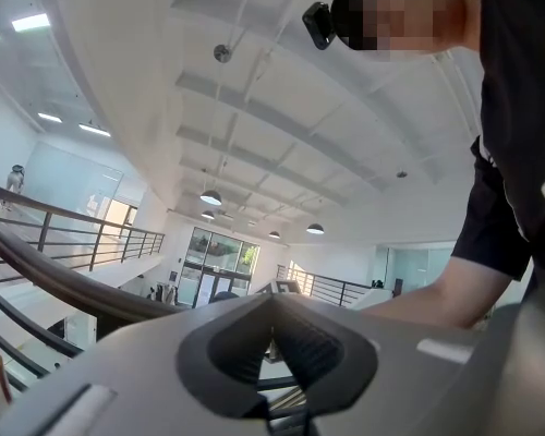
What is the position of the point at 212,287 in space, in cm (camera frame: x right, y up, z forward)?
(-265.9, -305.6, 672.8)

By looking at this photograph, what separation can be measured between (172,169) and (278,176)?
128.21 inches

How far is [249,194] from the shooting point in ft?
20.53

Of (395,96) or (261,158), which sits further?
(261,158)

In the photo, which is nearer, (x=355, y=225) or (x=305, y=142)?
(x=305, y=142)

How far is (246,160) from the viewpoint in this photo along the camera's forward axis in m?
4.08

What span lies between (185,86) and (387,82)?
307.8 cm

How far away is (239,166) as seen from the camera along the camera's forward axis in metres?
4.70

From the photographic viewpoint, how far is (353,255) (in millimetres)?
4841

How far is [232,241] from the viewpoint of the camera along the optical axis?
700.8cm

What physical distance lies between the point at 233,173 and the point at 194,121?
2.09 m

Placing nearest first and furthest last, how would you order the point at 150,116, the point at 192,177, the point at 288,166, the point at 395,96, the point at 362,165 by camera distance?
the point at 395,96 → the point at 150,116 → the point at 362,165 → the point at 288,166 → the point at 192,177

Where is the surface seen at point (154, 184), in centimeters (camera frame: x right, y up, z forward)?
(-312.0, 88.4, 378.4)

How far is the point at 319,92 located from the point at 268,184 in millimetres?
3426

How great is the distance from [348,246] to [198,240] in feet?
19.42

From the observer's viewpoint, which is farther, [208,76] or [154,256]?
[154,256]

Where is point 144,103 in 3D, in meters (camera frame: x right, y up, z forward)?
(-1.912, 1.732, 1.808)

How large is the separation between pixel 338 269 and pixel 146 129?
20.218ft

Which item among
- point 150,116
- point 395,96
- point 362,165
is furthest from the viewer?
point 362,165

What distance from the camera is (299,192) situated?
542.0 centimetres

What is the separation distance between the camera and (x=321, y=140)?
3.16 meters

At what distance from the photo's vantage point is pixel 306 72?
1765 millimetres

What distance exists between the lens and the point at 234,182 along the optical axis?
210.42 inches
